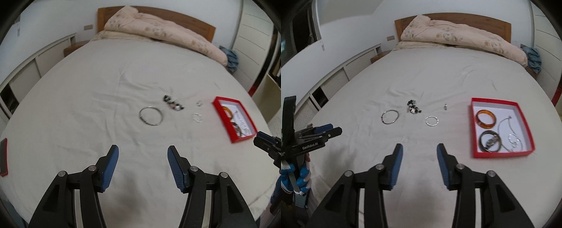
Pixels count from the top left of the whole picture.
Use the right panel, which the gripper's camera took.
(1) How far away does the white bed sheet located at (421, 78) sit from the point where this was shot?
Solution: About 53.6cm.
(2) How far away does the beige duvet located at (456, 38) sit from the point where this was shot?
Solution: About 89.6cm.
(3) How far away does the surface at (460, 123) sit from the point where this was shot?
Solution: About 31.8cm.
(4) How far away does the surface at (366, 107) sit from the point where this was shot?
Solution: About 44.4cm.
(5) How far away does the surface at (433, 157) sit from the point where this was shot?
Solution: About 25.9cm.
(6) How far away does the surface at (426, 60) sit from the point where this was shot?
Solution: About 73.5cm.
